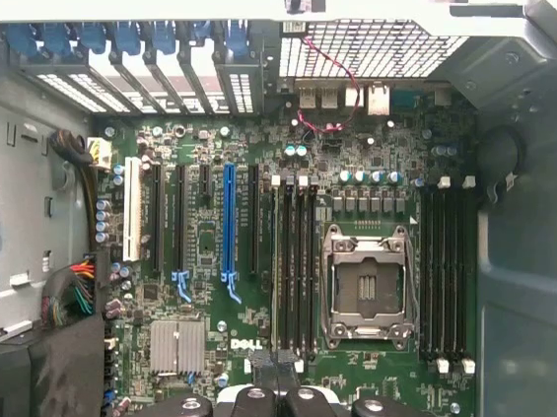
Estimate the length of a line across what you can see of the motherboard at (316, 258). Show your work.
True span: about 31.0 cm
Edge pixels: (112, 256), (476, 260)
Span in pixels = sqrt((476 - 112)^2 + (260 - 256)^2) = 364 px
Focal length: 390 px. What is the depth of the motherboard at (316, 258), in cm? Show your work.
Distance from the camera = focal length * true span / span in pixels = 390 * 31.0 / 364 = 33.2 cm
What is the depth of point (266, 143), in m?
0.336
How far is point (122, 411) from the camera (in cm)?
32.6
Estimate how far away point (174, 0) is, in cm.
18.6
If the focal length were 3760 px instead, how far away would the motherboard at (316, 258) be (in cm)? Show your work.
Distance from the camera = focal length * true span / span in pixels = 3760 * 31.0 / 364 = 320.2 cm
